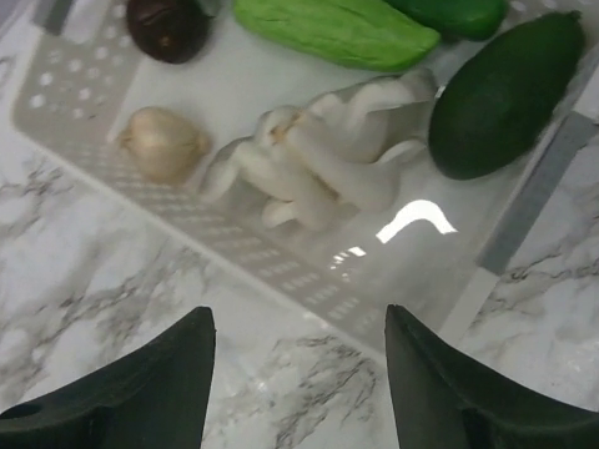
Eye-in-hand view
A string stretched from the point at column 386, row 168 to the point at column 290, row 176 would measure 5.2 centimeters.
Measured point to point, the point at column 40, row 107 and the point at column 207, row 235 are 13.9 centimeters apart.
The vector from the point at column 540, row 276 to the point at column 426, row 172 has a length of 9.5 centimeters.
The camera depth at the point at column 40, row 107 is 31.6 centimeters.
The distance between the lens and the point at column 290, row 176 is 26.3 centimeters.
The point at column 518, row 3 appears at a camera distance of 26.9 centimeters.
In this image, the depth of the point at column 426, row 172 is roughly 31.1 centimeters.
